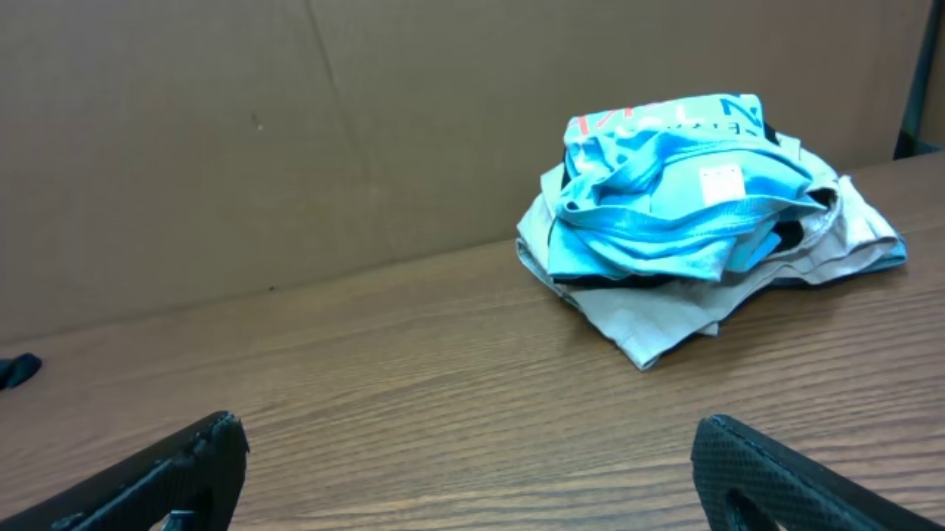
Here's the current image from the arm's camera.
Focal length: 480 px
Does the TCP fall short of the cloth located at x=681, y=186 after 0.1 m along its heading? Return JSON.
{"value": true}
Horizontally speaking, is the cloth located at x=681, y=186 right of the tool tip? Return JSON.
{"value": true}
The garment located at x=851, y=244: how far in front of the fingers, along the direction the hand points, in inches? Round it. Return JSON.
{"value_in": 11}
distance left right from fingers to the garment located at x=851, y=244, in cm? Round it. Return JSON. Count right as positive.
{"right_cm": 29}
